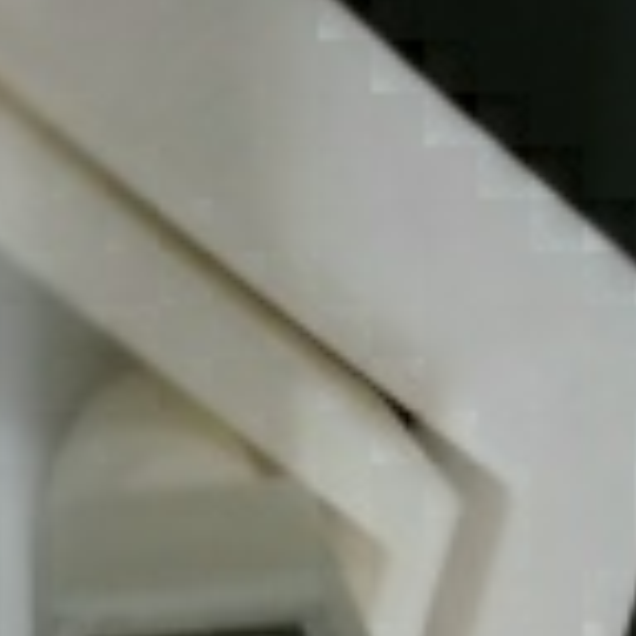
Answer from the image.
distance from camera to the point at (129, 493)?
11.0 cm
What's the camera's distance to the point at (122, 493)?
10.9 cm
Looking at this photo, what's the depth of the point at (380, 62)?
12.1 cm
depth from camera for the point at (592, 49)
16.0 cm
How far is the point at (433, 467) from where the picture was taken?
13.1 cm
